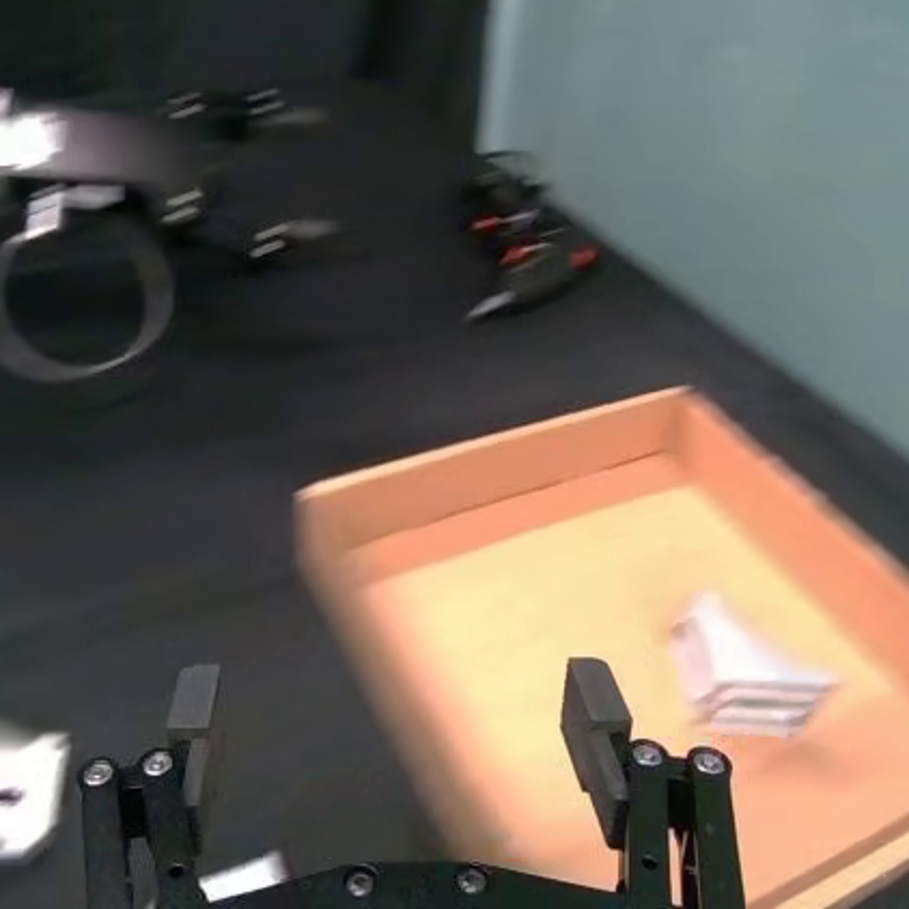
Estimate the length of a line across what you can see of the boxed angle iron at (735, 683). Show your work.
Physical size: about 3.8 cm
Edge pixels: (707, 724), (766, 639)
Apparent size = sqrt((766 - 707)^2 + (724 - 639)^2) = 103 px
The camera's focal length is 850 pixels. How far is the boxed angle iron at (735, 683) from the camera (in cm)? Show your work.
Depth = focal length * physical size / apparent size = 850 * 3.8 / 103 = 31.4 cm
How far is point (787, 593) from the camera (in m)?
0.365
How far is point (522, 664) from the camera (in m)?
0.330
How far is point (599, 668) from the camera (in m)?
0.155
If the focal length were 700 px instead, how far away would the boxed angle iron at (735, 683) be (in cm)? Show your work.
Depth = focal length * physical size / apparent size = 700 * 3.8 / 103 = 25.8 cm
